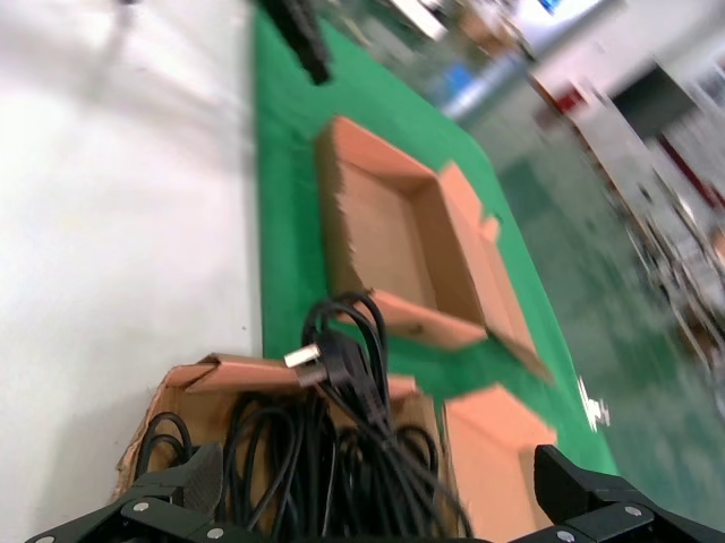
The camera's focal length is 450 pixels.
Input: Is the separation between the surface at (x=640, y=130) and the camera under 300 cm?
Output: no
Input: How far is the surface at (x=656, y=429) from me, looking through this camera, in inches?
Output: about 107.2 in
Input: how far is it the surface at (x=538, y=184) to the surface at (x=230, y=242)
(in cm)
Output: about 446.3 cm
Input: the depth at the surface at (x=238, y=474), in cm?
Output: about 27.6 cm
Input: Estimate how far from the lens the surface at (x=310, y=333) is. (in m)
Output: about 0.284 m
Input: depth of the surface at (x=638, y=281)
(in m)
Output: about 4.518 m
